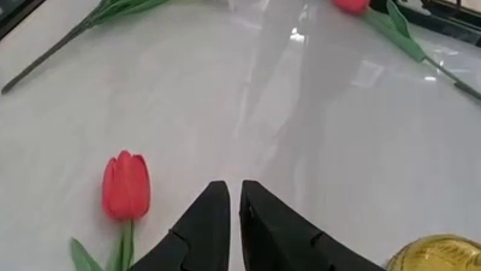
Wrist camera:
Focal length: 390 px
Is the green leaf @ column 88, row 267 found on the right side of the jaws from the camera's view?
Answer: No.
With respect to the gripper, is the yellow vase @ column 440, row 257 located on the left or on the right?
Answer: Right.
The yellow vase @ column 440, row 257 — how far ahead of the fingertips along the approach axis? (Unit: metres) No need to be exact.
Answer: 0.05 metres.
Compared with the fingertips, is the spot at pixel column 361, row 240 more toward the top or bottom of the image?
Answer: Bottom.
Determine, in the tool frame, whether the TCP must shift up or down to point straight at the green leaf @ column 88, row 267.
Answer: Down.
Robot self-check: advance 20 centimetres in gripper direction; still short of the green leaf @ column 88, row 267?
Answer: No.
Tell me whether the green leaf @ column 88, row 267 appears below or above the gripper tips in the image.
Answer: Below.
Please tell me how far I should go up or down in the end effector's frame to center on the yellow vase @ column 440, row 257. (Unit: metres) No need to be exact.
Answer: Down by 0.06 metres.
